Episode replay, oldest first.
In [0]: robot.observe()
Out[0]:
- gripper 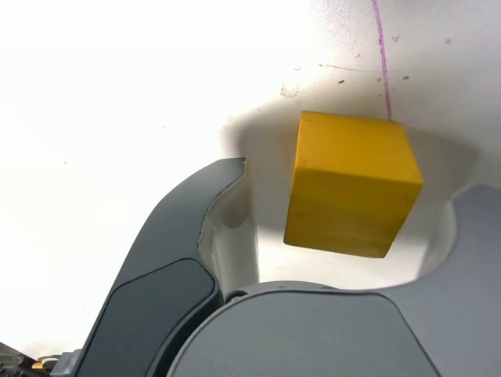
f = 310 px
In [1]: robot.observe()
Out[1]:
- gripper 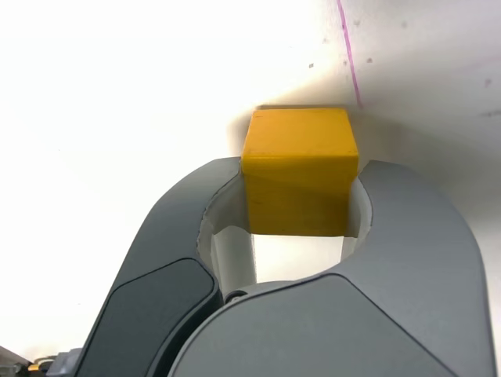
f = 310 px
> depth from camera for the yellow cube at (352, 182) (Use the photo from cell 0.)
The yellow cube at (352, 182) sits about 3.7 inches away.
